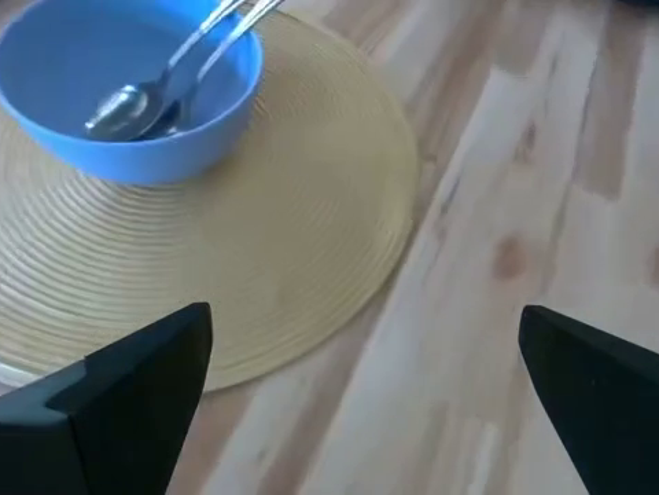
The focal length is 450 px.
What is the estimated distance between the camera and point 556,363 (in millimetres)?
91

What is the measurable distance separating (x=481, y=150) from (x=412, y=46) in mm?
138

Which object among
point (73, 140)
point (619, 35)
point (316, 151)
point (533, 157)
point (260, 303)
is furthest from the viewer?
point (619, 35)

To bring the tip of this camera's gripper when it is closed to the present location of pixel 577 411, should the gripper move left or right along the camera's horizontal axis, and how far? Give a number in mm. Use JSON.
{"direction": "right", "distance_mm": 37}

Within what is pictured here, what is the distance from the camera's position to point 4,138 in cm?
31.2

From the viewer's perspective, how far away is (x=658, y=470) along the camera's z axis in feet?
0.22

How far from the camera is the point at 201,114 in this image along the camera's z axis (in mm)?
327

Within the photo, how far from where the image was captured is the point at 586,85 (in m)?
0.44

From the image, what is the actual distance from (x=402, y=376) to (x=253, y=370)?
0.09 metres

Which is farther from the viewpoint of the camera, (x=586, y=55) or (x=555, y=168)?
(x=586, y=55)

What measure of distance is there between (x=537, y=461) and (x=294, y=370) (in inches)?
5.85

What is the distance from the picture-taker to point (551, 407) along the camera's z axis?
0.308 ft

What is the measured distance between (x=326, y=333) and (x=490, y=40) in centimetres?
36.7

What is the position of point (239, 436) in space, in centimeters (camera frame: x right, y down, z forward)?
(-4.8, 10.1, 23.6)

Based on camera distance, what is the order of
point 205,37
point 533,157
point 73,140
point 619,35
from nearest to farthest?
point 73,140 → point 205,37 → point 533,157 → point 619,35

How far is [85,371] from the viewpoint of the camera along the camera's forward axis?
2.73 inches

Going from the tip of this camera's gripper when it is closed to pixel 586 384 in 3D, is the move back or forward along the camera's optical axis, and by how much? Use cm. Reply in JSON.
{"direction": "back", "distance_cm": 2.7}

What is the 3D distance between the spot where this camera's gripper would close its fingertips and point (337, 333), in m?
0.17

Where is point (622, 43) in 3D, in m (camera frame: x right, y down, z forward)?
(0.330, -0.230, 0.495)

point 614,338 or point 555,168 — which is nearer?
point 614,338

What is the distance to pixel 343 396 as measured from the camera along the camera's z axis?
254 millimetres

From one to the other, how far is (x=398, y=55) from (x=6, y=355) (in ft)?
1.27

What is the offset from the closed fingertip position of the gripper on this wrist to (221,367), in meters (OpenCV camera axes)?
(-0.073, 0.048, 0.143)

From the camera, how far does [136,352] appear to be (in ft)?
0.25

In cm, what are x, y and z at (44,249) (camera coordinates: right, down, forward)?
(-17.6, 0.1, 27.5)

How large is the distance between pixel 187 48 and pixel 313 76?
0.397 ft

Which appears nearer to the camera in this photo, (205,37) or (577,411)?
(577,411)
